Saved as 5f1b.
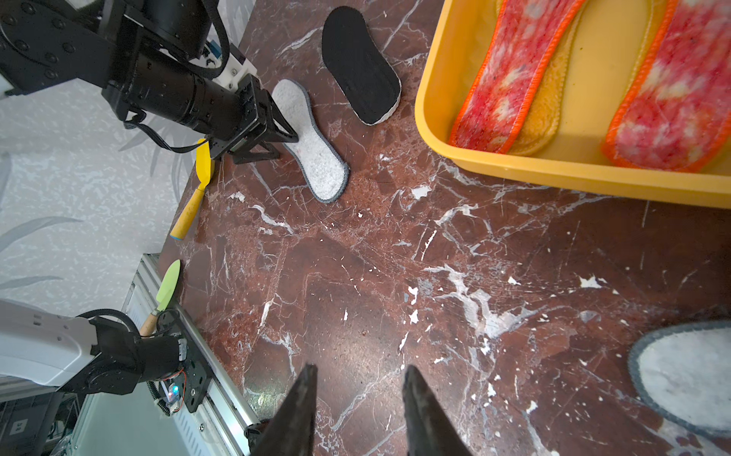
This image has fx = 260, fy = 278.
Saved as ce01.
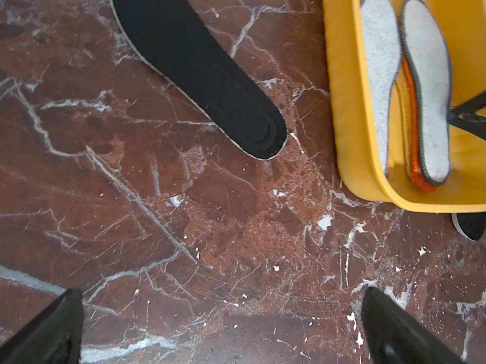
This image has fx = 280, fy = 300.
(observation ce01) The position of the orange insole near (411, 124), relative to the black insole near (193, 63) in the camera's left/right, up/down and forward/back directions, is 11.2 inches to the right, 2.0 inches down and 3.5 inches forward.
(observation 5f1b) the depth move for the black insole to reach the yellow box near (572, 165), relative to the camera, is closer
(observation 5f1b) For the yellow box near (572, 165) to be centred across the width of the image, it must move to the left.
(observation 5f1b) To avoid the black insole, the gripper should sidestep left.
